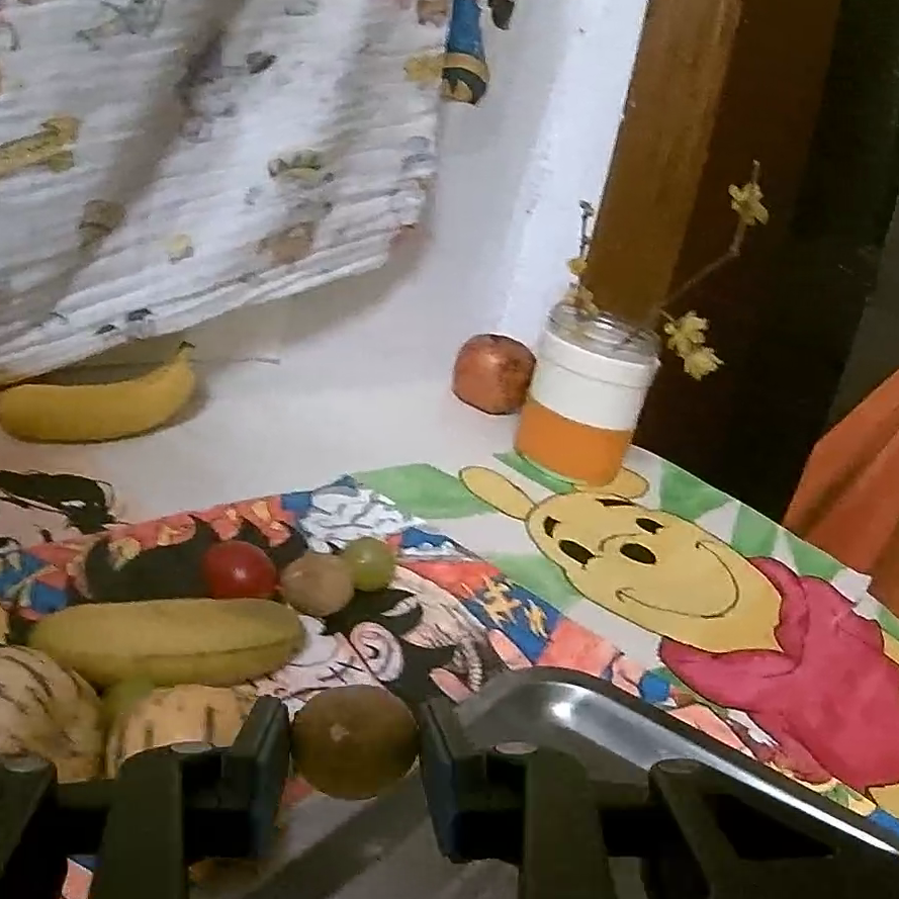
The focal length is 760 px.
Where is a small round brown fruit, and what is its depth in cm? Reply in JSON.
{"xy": [353, 735], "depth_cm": 14.5}
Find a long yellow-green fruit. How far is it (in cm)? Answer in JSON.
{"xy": [38, 412], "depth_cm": 38.9}
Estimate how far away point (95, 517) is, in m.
0.351
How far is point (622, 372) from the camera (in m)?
0.452
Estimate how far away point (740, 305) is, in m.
0.602
